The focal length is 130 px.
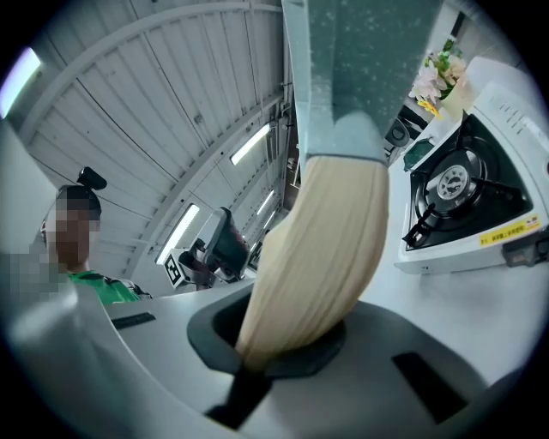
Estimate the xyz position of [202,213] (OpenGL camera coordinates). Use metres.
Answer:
(-1.617, 0.087, -2.765)

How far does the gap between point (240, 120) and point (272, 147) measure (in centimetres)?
146.4

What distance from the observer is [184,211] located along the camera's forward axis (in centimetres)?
221.8

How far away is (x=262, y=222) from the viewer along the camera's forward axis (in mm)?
5095

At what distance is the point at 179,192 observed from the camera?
1.755m

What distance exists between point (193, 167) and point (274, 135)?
2.364 metres

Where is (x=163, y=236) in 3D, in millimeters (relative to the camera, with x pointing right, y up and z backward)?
(-2026, -344, -1985)

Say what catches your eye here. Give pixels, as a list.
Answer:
- black burner grate (455,193)

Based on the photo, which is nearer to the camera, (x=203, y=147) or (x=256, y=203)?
(x=203, y=147)

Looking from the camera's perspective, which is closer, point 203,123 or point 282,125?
point 203,123

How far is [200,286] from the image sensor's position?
199 millimetres

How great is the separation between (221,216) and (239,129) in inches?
101.90

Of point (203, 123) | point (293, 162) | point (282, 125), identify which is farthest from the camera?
point (293, 162)

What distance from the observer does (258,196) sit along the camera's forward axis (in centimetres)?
433.4

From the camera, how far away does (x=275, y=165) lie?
13.907 feet

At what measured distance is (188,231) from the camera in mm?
2610

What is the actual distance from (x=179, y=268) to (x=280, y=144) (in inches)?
165.69

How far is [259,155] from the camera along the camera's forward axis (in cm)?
362.4
